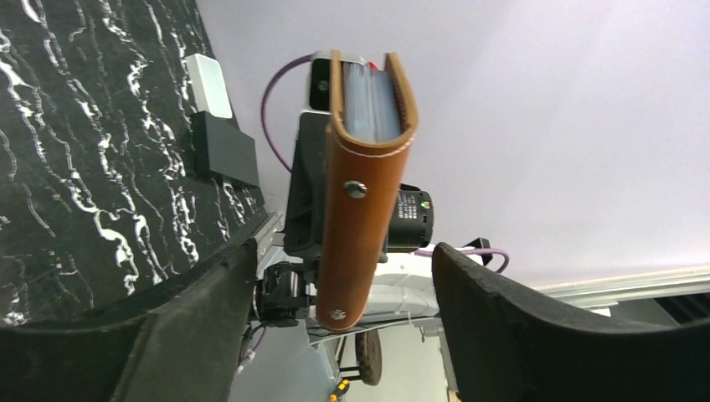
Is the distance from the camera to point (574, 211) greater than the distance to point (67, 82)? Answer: yes
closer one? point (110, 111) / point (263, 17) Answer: point (110, 111)
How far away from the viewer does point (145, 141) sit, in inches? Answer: 18.6in
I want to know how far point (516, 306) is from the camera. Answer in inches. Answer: 3.1in
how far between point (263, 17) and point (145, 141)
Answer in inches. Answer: 14.0in
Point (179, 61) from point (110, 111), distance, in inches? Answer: 7.5in
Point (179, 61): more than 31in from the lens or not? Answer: no
